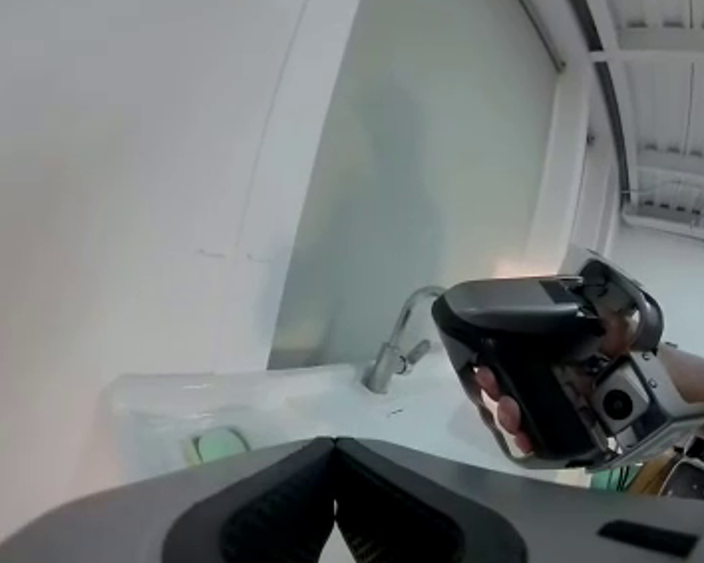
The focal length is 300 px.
In this image, the depth of the surface at (424,160) is roughly 85.6cm.
The surface at (211,335) and the surface at (142,315) are 10.9cm apart.
Depth comparison of the surface at (368,331) and the surface at (211,335): the farther is the surface at (368,331).
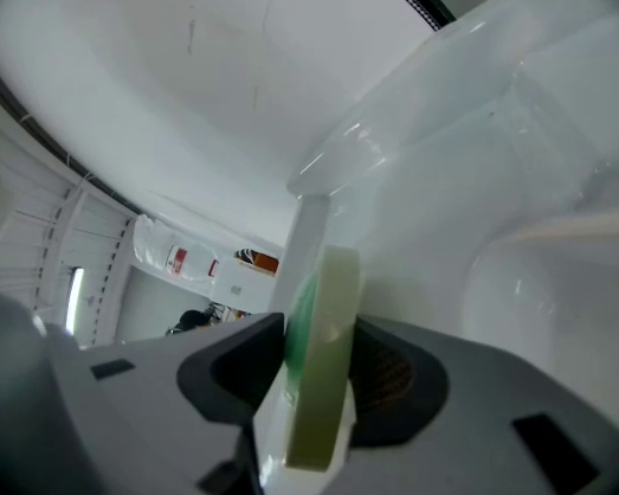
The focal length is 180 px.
In this image, the depth of the surface at (185,172) is roughly 42.7cm.
The surface at (185,172) and the surface at (292,65) are 46.5cm apart.
Depth comparison of the surface at (275,132) and the surface at (173,177): the farther is the surface at (173,177).
